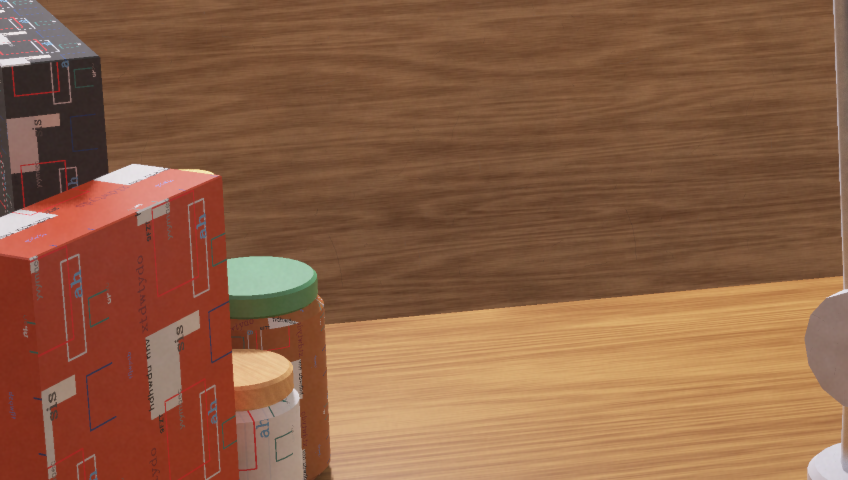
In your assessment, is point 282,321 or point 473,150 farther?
point 473,150

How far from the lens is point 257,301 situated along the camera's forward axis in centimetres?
124.4

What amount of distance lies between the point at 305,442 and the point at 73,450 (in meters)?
0.27

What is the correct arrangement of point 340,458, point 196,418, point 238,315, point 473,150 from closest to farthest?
point 196,418 → point 238,315 → point 340,458 → point 473,150

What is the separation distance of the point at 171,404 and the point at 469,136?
80.6 centimetres

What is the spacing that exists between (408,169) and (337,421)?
0.51 meters

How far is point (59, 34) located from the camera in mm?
1184

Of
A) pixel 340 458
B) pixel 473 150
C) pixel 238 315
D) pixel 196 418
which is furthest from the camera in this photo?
pixel 473 150

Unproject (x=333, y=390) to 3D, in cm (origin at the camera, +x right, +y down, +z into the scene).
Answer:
(-6.2, 10.2, 144.4)

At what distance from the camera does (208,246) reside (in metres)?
1.11

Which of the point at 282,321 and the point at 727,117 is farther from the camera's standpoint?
the point at 727,117

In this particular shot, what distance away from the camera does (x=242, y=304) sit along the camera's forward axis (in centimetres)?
124.4

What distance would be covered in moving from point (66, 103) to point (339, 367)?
41.4cm

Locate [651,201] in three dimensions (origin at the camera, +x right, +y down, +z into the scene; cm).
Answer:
(20.6, -3.5, 191.7)

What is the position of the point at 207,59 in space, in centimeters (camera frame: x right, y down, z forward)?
(-18.3, -15.3, 179.7)

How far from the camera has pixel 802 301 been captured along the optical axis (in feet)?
5.23

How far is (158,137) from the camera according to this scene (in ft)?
5.93

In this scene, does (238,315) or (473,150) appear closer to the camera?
(238,315)

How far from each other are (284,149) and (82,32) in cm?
20.0

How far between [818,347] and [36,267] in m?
0.45

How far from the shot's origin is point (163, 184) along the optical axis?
1.10 m

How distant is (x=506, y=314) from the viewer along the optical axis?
1583mm

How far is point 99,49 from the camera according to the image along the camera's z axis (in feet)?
5.83
